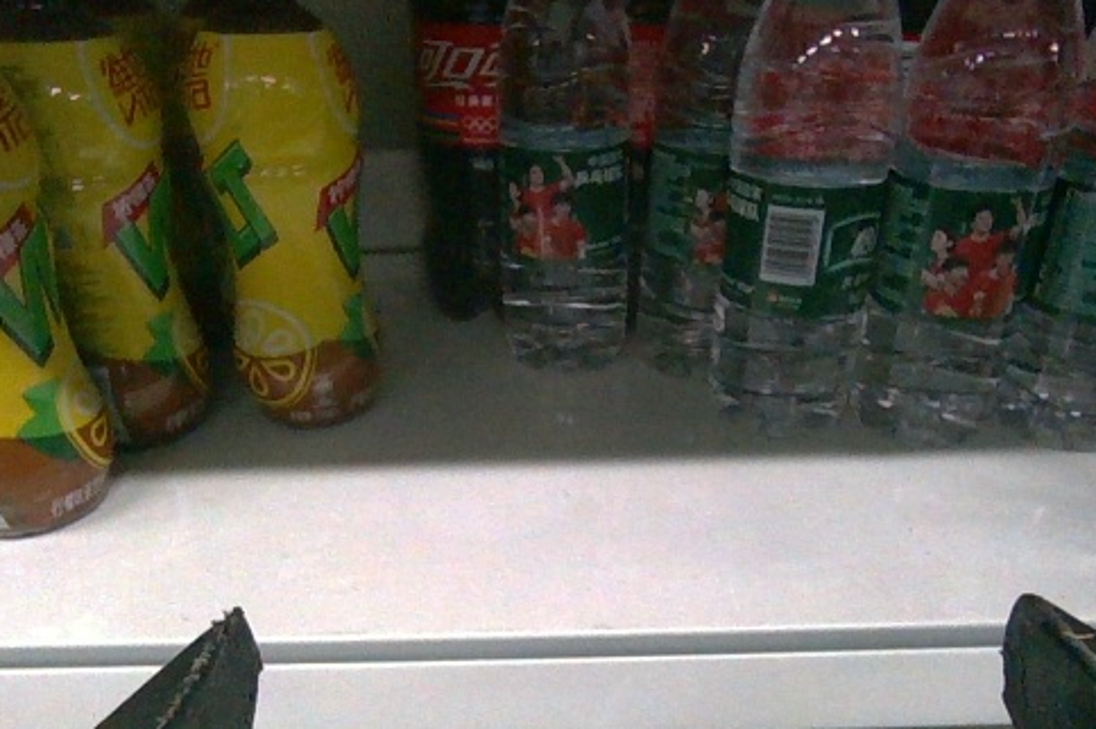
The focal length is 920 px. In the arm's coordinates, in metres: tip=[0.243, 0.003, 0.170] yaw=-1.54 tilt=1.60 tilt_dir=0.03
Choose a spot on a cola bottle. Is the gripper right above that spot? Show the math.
Cola bottle: pixel (460, 93)
Where the gripper would land: below the picture
Error right in the picture: about -0.046 m
Error up in the picture: about 0.412 m
Picture right, in the arm's axes = (cos(yaw), sin(yaw)) = (cos(-1.54), sin(-1.54)) = (0.031, -1.000)
Picture up, in the arm's axes = (-sin(yaw), cos(yaw)) = (1.000, 0.031)
Move = error right * picture right + error up * picture up = -0.046 * (0.031, -1.000) + 0.412 * (1.000, 0.031) = (0.411, 0.059) m
Target = tip + move = (0.243, 0.003) + (0.411, 0.059) = (0.654, 0.062) m
Length of the move = sqrt(0.411^2 + 0.059^2) = 0.415 m
Lined up (within 0.02 m)? 0.415 >= 0.02, so no
